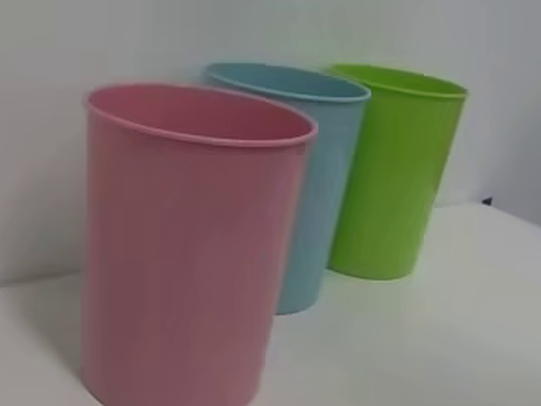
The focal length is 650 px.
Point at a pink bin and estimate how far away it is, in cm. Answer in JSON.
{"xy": [190, 221], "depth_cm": 40.9}
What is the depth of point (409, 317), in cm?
68.5
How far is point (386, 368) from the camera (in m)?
0.592
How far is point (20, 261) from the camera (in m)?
0.638
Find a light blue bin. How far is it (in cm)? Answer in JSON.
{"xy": [338, 113], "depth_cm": 57.8}
